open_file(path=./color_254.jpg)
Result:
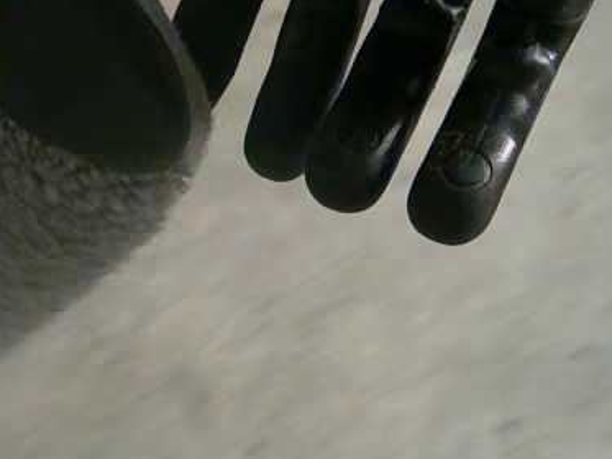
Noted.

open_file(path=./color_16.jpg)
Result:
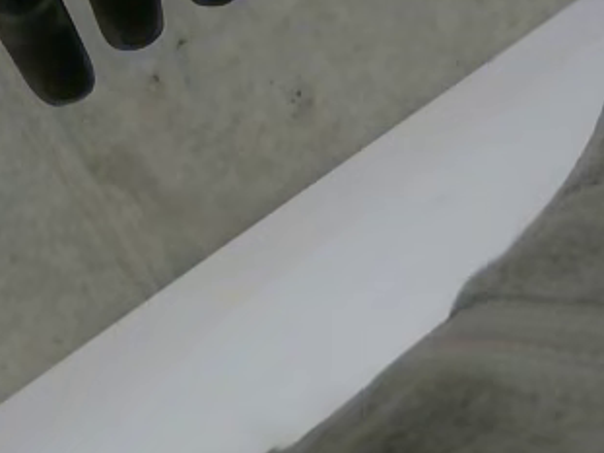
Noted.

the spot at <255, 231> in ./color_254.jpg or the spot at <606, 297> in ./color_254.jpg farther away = spot at <606, 297> in ./color_254.jpg
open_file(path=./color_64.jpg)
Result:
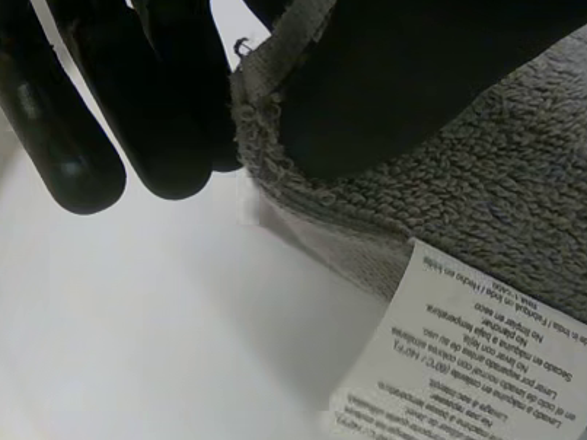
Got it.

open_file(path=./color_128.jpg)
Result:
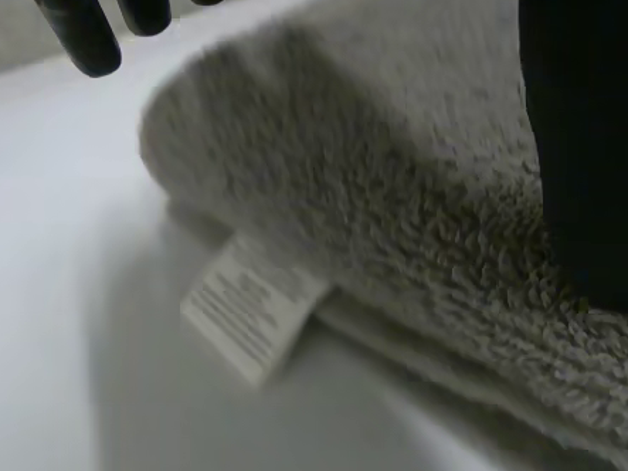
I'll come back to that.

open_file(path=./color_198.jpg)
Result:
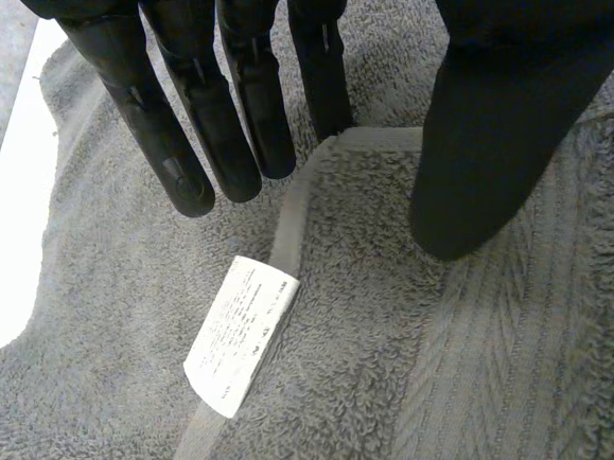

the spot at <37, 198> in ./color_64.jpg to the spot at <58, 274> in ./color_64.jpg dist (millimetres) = 109
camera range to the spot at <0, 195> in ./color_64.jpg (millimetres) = 574
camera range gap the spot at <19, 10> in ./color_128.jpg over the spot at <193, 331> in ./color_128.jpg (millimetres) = 226
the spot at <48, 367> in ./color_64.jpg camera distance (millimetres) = 414
